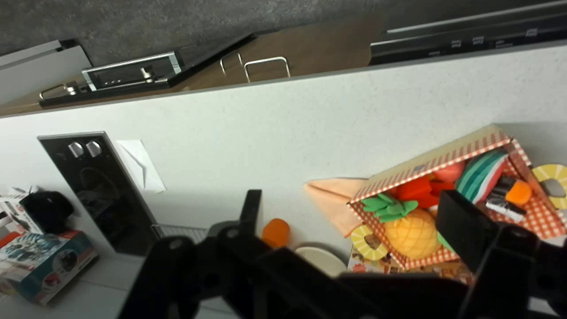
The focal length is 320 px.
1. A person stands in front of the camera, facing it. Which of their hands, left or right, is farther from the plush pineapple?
right
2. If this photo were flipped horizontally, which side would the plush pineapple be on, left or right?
left
